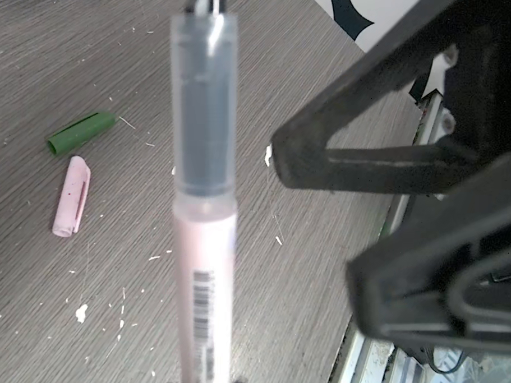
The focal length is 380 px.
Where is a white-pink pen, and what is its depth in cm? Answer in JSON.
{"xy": [204, 30], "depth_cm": 5.6}
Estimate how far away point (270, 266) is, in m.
0.335
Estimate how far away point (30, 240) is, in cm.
25.8
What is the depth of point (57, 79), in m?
0.314
